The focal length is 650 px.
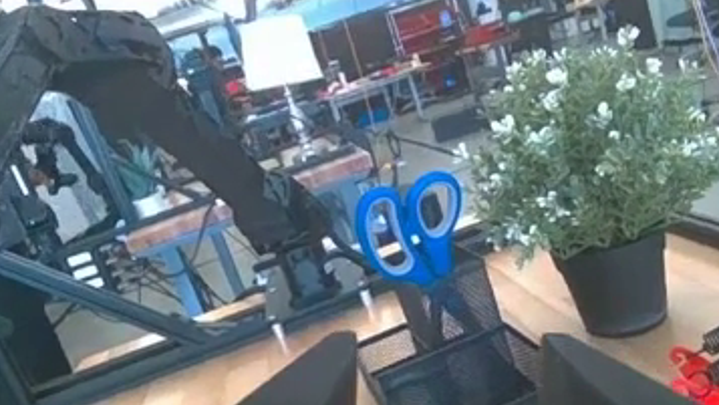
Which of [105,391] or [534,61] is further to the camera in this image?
[105,391]

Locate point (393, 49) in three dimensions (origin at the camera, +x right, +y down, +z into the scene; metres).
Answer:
(0.228, -0.983, 4.343)

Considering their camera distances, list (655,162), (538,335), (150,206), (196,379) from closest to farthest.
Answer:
1. (655,162)
2. (538,335)
3. (196,379)
4. (150,206)

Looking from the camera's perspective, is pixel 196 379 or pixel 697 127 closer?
pixel 697 127

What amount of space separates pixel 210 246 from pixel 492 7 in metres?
2.966

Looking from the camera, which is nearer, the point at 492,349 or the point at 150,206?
the point at 492,349

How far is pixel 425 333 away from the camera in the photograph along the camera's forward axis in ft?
1.590

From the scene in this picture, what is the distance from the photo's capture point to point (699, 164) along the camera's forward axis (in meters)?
0.431

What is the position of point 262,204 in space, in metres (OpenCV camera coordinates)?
(-0.100, 0.003, 0.695)

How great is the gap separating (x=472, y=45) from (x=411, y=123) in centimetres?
63.6

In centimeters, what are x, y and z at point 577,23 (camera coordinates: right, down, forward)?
(139.9, -114.5, 424.0)

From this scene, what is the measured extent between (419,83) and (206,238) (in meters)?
2.674

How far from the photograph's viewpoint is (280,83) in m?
2.492

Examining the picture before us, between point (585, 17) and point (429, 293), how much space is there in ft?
13.777

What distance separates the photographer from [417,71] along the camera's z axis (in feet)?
14.297

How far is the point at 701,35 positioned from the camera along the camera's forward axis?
3.601 m

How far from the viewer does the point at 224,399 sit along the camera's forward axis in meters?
0.641

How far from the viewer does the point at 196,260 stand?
2025mm

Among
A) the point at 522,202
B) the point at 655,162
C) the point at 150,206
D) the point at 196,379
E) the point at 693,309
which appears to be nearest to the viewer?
the point at 655,162

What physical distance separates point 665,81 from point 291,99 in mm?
2179

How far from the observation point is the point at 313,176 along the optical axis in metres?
2.019

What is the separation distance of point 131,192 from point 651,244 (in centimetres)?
189.7

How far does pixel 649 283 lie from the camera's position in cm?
47.8
